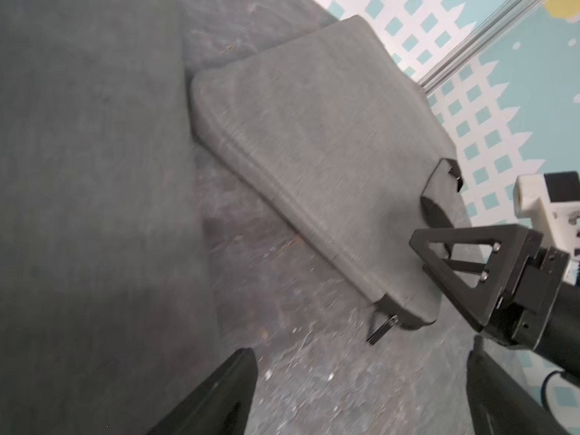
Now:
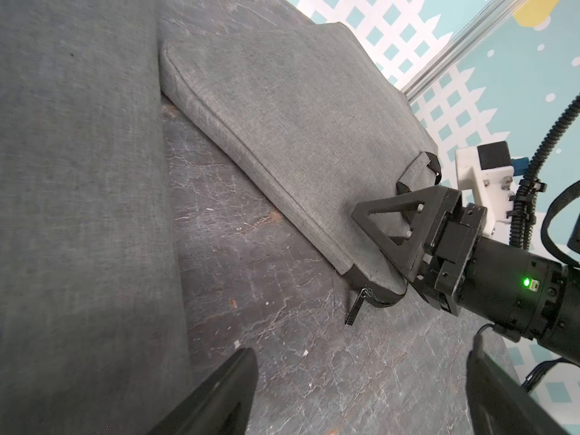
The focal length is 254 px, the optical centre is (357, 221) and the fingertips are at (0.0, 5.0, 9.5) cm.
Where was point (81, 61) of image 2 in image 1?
[116, 106]
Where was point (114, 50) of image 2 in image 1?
[145, 86]
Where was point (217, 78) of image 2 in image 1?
[247, 114]
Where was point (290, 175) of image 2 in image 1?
[322, 210]
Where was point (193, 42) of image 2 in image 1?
[221, 77]
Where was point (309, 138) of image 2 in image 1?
[336, 165]
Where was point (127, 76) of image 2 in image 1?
[159, 114]
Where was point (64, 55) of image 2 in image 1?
[99, 102]
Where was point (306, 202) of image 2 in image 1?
[338, 236]
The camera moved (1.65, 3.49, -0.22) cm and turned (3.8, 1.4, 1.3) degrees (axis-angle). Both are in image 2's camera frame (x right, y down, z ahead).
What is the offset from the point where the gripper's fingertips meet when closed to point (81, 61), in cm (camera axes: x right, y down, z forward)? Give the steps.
In image 1: (116, 106)
Lens distortion: small
With the camera's turn undone = (116, 106) rotated by (-3.8, -1.4, -1.3) degrees = (108, 129)
Parallax in y = 129 - 61 = 68 px
Pixels from centre = 129 - 221 = -92 px
Depth = (focal length * move down - pixels from centre * move ahead) / parallax = (254 * 3.49 - (-92) * (-0.22)) / 68 = (886.46 - 20.24) / 68 = 866.22 / 68 = 12.7 cm
Right of the camera: about -13.8 cm
Down from the camera: about -7.5 cm
Offset = (right, down, depth) - fingertips = (-13.8, -7.5, 12.7) - (0.0, 5.0, 9.5) = (-13.8, -12.5, 3.2) cm
Between the fingers? no
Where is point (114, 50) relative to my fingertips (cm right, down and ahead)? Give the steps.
In image 1: (145, 86)
Lens distortion: small
With the camera's turn undone = (145, 86) rotated by (-3.8, -1.4, -1.3) degrees = (138, 109)
Parallax in y = 109 - 50 = 59 px
Pixels from centre = 109 - 221 = -112 px
Depth = (focal length * move down - pixels from centre * move ahead) / parallax = (254 * 3.49 - (-112) * (-0.22)) / 59 = (886.46 - 24.64) / 59 = 861.82 / 59 = 14.6 cm
Right of the camera: about -14.0 cm
Down from the camera: about -9.2 cm
Offset = (right, down, depth) - fingertips = (-14.0, -9.2, 14.6) - (0.0, 5.0, 9.5) = (-14.0, -14.2, 5.1) cm
Between the fingers? no
